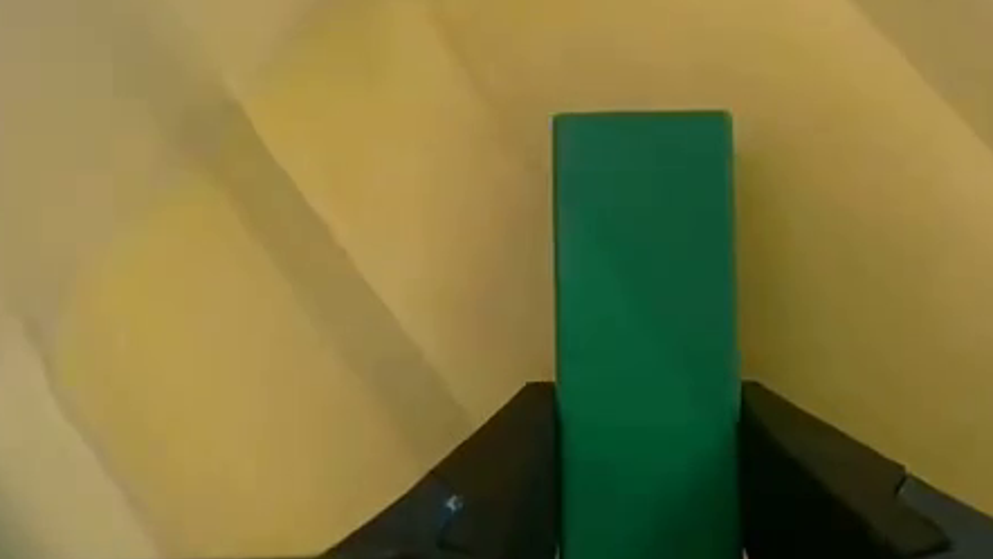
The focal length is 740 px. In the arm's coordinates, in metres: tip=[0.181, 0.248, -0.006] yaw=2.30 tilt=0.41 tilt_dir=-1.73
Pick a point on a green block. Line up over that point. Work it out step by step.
Green block: pixel (643, 389)
Where the gripper would land: (667, 412)
Error right in the picture ≈ -0.001 m
Error up in the picture ≈ 0.006 m
Picture right, in the arm's axes = (cos(yaw), sin(yaw)) = (cos(2.30), sin(2.30)) = (-0.666, 0.746)
Picture up, in the arm's axes = (-sin(yaw), cos(yaw)) = (-0.746, -0.666)
Move = error right × picture right + error up × picture up = -0.001 × (-0.666, 0.746) + 0.006 × (-0.746, -0.666) = (-0.004, -0.005) m
New position = tip + move = (0.181, 0.248) + (-0.004, -0.005) = (0.177, 0.243) m
Distance to move = √((-0.004)² + (-0.005)²) = 0.006 m
Lined up before moving (within 0.02 m)? 0.006 < 0.02, so yes
